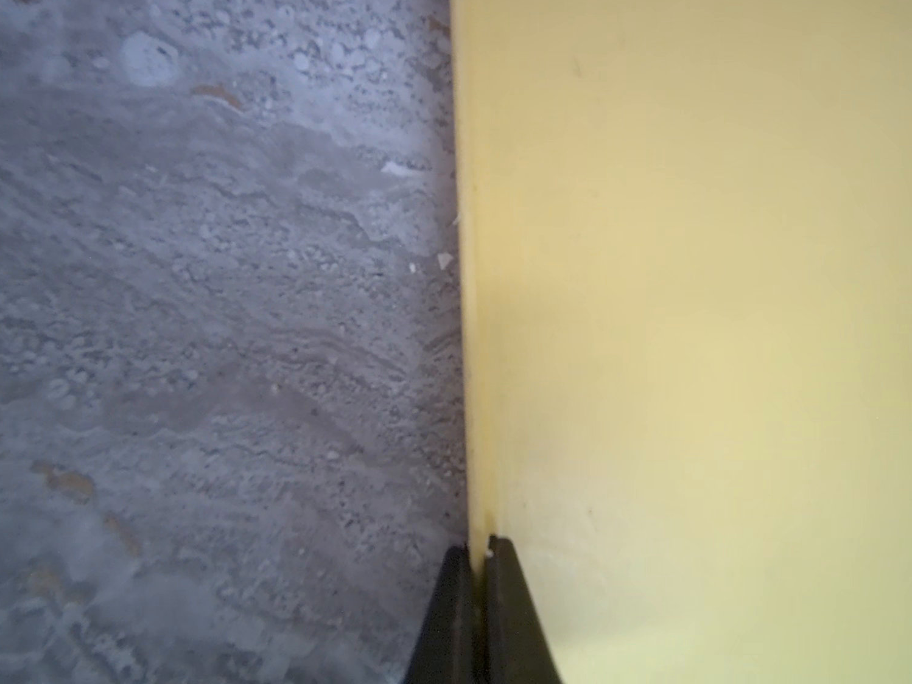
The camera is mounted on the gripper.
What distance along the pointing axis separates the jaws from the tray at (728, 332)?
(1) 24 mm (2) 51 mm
1
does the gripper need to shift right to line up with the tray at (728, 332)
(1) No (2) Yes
2
